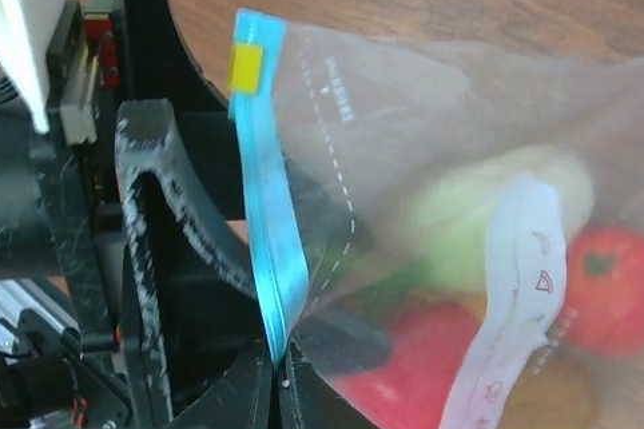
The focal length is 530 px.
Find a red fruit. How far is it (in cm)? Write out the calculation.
Pixel: (615, 309)
Edge pixels: (608, 354), (625, 230)
Size in pixels = √((625 − 608)² + (354 − 230)²) = 125 px
Physical size ≈ 7.2 cm
Depth = focal length × physical size ÷ size in pixels = 530 × 7.2 ÷ 125 = 30.5 cm
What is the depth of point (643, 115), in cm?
28.1
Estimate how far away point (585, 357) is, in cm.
30.6
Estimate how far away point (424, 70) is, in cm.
33.6
